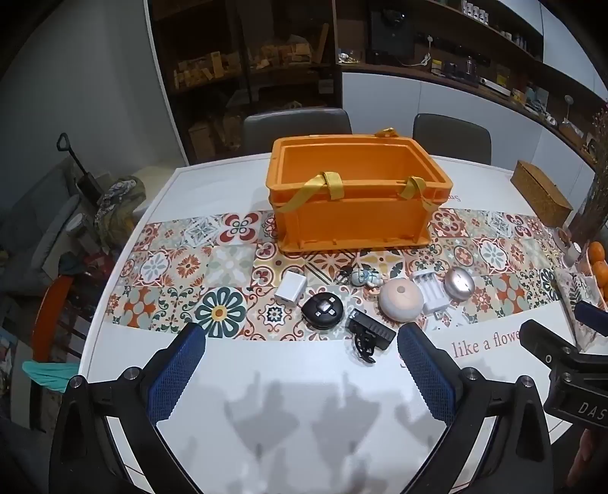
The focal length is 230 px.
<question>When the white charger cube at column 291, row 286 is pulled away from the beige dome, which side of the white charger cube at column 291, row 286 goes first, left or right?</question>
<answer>Left.</answer>
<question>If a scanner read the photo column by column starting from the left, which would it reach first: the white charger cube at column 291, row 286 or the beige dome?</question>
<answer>The white charger cube.</answer>
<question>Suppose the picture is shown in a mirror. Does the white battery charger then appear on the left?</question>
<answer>Yes.</answer>
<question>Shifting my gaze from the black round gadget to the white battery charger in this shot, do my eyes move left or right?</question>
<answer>Right.</answer>
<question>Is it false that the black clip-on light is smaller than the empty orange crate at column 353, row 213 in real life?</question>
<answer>No.</answer>
